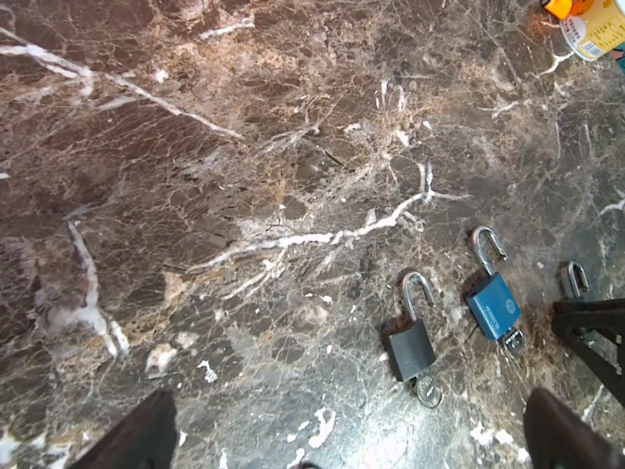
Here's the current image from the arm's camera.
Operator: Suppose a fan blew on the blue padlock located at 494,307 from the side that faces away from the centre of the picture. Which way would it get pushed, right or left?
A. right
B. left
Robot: B. left
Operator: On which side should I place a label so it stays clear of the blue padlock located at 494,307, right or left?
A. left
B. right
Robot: A. left
